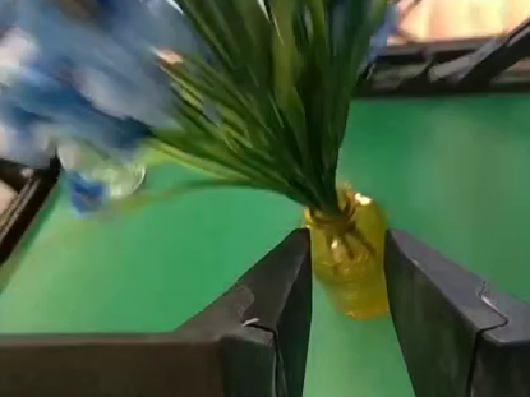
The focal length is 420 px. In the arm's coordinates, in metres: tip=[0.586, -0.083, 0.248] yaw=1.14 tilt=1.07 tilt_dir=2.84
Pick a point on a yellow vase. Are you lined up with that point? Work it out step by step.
Yellow vase: at (346, 254)
Where the gripper would land if lowered straight down: below the picture
Gap right in the picture ≈ -0.017 m
Gap up in the picture ≈ 0.071 m
Picture right, in the arm's axes = (cos(yaw), sin(yaw)) = (cos(1.14), sin(1.14)) = (0.418, 0.909)
Picture up, in the arm's axes = (-sin(yaw), cos(yaw)) = (-0.909, 0.418)
Move = gap right * picture right + gap up * picture up = -0.017 * (0.418, 0.909) + 0.071 * (-0.909, 0.418) = (-0.072, 0.014) m
Target = tip + move = (0.586, -0.083) + (-0.072, 0.014) = (0.514, -0.069) m
Length of the move = sqrt((-0.072)^2 + 0.014^2) = 0.073 m
Lined up (within 0.02 m)? 0.073 >= 0.02, so no
